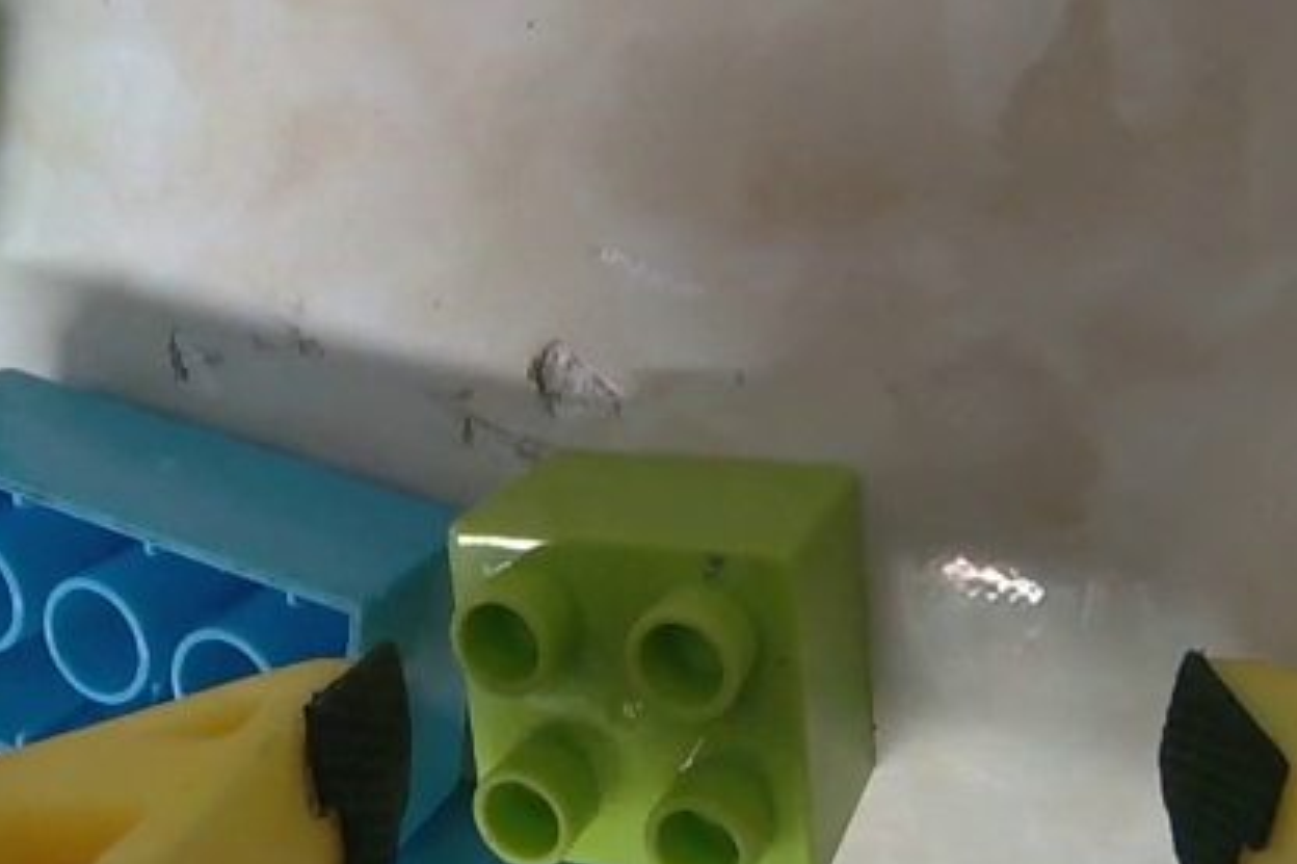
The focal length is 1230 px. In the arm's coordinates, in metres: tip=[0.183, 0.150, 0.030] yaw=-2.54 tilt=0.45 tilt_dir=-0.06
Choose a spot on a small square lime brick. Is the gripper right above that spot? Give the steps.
Small square lime brick: pixel (665, 697)
Going straight down, the gripper lands at: (805, 686)
Error right in the image ≈ -0.011 m
Error up in the image ≈ -0.001 m
Image right, in the arm's axes = (cos(yaw), sin(yaw)) = (cos(-2.54), sin(-2.54)) = (-0.824, -0.566)
Image up, in the arm's axes = (-sin(yaw), cos(yaw)) = (0.566, -0.824)
Move = error right × image right + error up × image up = -0.011 × (-0.824, -0.566) + (-0.001) × (0.566, -0.824) = (0.008, 0.007) m
Target = tip + move = (0.183, 0.150) + (0.008, 0.007) = (0.191, 0.157) m
Distance to move = √(0.008² + 0.007²) = 0.011 m
Lined up (within 0.02 m)? 0.011 < 0.02, so yes
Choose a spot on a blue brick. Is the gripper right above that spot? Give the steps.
Blue brick: pixel (88, 572)
Going straight down, the gripper lands at: (805, 686)
Error right in the image ≈ -0.074 m
Error up in the image ≈ 0.000 m
Image right, in the arm's axes = (cos(yaw), sin(yaw)) = (cos(-2.54), sin(-2.54)) = (-0.824, -0.566)
Image up, in the arm's axes = (-sin(yaw), cos(yaw)) = (0.566, -0.824)
Move = error right × image right + error up × image up = -0.074 × (-0.824, -0.566) + 0.000 × (0.566, -0.824) = (0.061, 0.042) m
Target = tip + move = (0.183, 0.150) + (0.061, 0.042) = (0.244, 0.192) m
Distance to move = √(0.061² + 0.042²) = 0.074 m
Lined up (within 0.02 m)? 0.074 ≥ 0.02, so no
